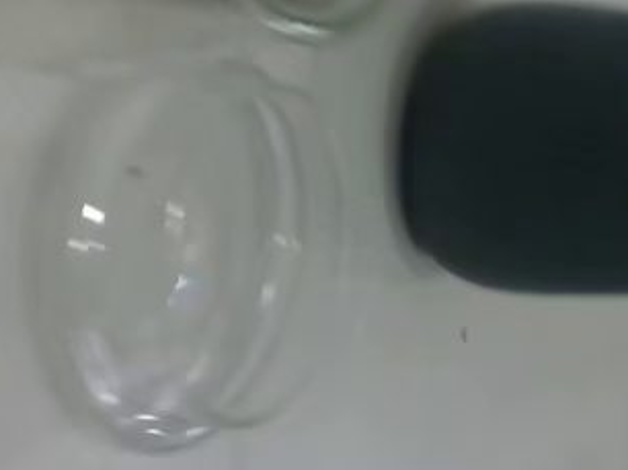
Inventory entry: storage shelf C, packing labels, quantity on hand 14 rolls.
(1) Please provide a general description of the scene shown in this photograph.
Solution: The photograph shows a transparent, rounded object with bright reflections on the left and a dark, rounded shape entering from the right. Part of another clear object is visible at the top edge. Everything appears against a plain, pale background, and the image is somewhat blurry.
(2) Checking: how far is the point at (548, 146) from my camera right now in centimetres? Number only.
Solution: 33.8
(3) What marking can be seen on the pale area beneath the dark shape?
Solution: A tiny dark speck is visible there.
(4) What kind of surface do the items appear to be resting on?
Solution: They appear to be resting on a plain, smooth, light grey or whitish surface.
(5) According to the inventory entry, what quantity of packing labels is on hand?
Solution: The quantity on hand is 14 rolls.
